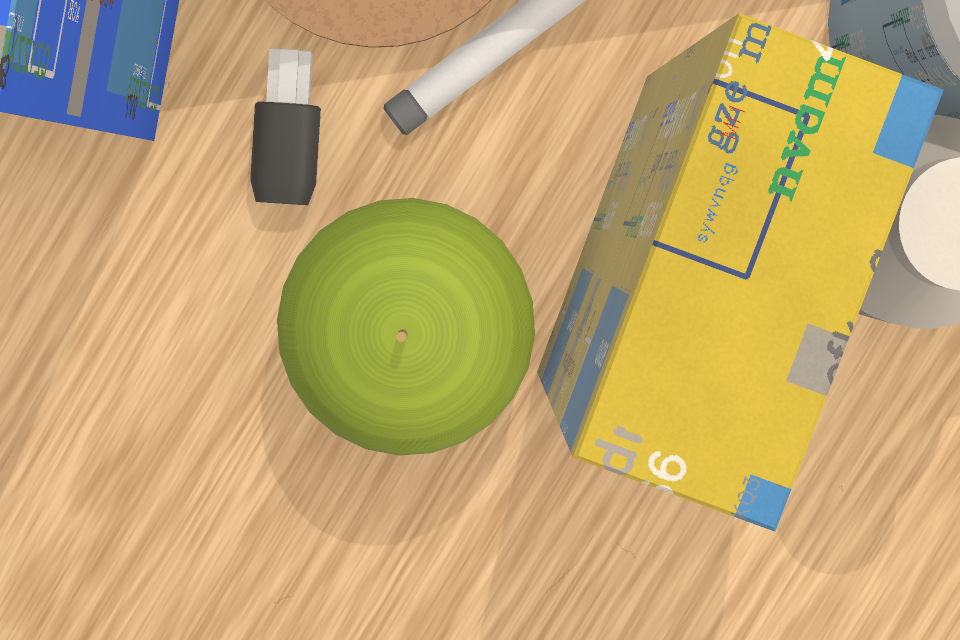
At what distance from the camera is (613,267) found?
0.442 metres

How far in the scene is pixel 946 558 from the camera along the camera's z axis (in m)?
0.572

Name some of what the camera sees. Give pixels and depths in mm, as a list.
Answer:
- plug (286, 132): 549 mm

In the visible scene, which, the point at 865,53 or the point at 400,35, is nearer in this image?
the point at 865,53

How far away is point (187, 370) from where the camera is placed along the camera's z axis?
1.860ft

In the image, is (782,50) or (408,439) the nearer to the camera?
(782,50)

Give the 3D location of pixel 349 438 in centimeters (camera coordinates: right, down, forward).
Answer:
(-3.5, 3.1, 52.6)

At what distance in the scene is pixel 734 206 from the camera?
1.228ft

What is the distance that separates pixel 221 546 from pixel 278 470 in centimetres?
2.7

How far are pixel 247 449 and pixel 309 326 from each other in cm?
7.2

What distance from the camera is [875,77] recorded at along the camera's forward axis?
37.3 cm

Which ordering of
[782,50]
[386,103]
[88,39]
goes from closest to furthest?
1. [782,50]
2. [88,39]
3. [386,103]

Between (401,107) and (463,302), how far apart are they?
0.243 feet

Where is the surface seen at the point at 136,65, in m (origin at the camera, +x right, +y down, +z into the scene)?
(-0.089, -0.066, 0.511)

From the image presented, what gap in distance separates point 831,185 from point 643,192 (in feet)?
0.225

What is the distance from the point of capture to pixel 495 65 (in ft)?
1.820

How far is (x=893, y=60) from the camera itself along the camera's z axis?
49.1cm

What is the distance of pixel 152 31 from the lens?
20.70 inches
